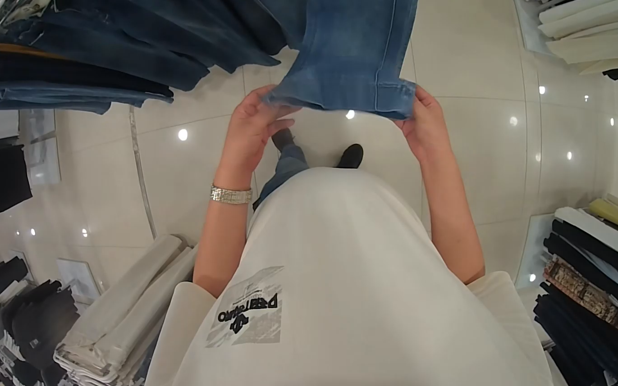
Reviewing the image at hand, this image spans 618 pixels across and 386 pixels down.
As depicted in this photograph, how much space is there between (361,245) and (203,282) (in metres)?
0.255

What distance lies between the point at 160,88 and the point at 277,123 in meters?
0.940

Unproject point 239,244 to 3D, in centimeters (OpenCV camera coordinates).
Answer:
(-10.9, 8.0, 41.8)

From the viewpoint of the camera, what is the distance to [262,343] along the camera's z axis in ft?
0.676

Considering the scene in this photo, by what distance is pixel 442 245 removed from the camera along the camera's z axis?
410mm

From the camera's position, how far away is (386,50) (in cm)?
60.6

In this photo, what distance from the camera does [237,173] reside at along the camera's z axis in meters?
0.406

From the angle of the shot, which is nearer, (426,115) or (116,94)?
(426,115)

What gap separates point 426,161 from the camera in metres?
0.414

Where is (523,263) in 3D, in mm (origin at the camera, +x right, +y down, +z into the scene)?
(1560, 522, 1509)

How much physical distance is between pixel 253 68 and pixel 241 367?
1.459m

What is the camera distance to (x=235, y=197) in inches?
16.34

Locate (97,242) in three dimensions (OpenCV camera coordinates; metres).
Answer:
(-1.667, 0.388, 1.676)

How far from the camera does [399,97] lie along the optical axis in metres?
0.373

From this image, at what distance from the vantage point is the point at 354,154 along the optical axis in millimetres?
1413

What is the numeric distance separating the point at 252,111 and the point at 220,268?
9.92 inches

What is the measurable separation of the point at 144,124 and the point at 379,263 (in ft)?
5.523

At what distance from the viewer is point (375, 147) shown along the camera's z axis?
148.1 cm

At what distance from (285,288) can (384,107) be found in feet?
0.974

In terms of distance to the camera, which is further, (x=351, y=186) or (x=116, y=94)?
(x=116, y=94)

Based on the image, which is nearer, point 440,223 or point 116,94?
point 440,223
